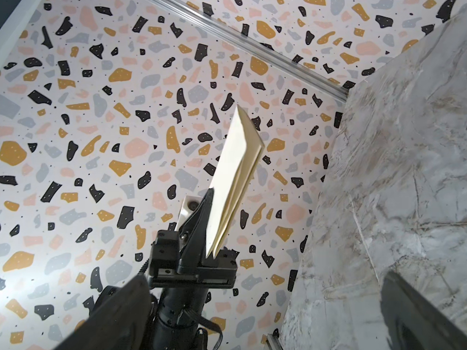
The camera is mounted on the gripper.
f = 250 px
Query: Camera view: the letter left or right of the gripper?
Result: left
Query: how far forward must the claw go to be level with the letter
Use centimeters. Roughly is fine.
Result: roughly 13 cm
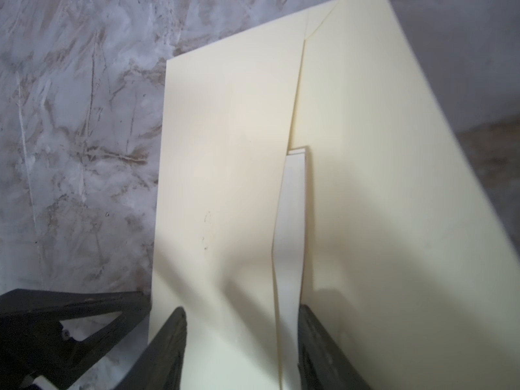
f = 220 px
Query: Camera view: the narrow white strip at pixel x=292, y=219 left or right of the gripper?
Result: right
